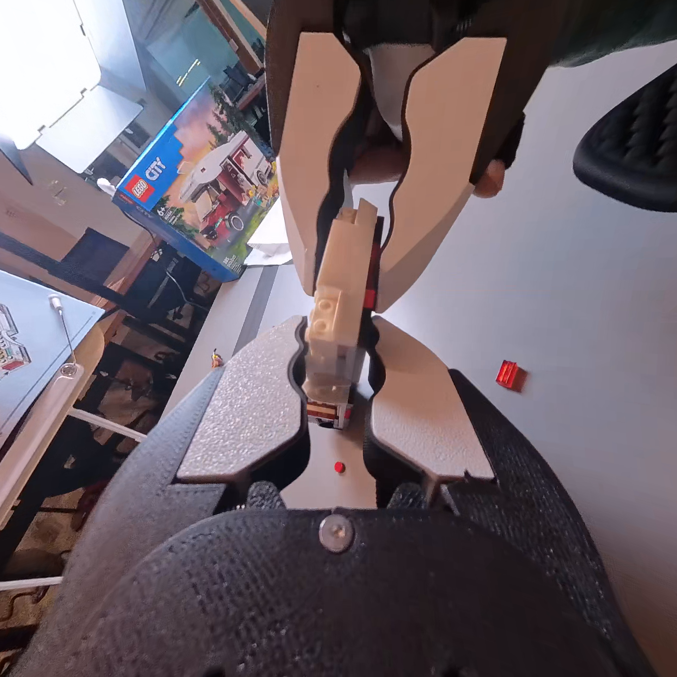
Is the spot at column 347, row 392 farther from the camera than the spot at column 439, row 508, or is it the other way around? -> spot at column 347, row 392
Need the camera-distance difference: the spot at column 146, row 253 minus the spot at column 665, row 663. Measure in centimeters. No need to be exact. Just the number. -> 141
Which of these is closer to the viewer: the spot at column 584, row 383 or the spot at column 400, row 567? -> spot at column 400, row 567
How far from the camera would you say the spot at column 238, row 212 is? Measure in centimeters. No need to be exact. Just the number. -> 55
